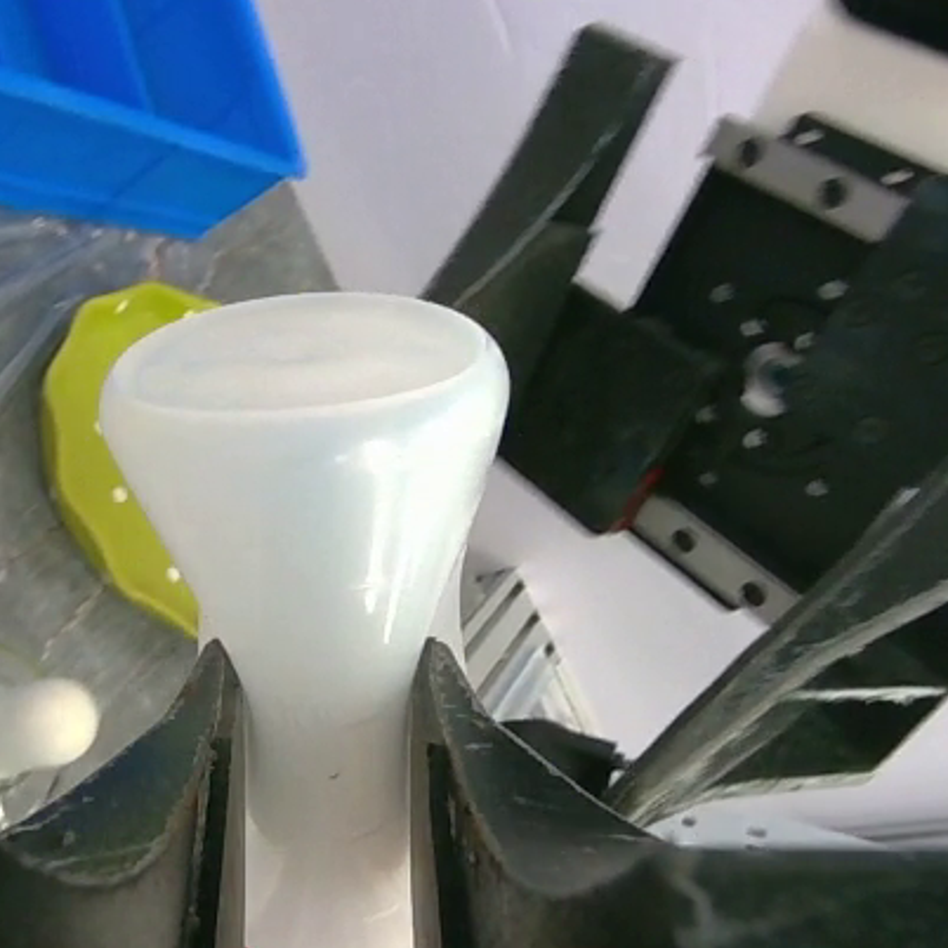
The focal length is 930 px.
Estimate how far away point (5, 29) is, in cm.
47.8
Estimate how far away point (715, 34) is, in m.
0.549
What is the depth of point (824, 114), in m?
0.187
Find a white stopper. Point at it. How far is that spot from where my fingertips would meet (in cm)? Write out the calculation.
Where the fingertips would meet: pixel (337, 668), depth ≈ 14.9 cm
White stopper: pixel (38, 725), depth ≈ 27.2 cm
Ahead = object depth - fingertip depth = 27.2 - 14.9 = 12.3 cm
Right of the fingertips ≈ -9.0 cm
Down from the fingertips ≈ 3.2 cm
Total distance = √(ahead² + right² + down²) = √(12.3² + (-9.0)² + 3.2²) = 15.6 cm
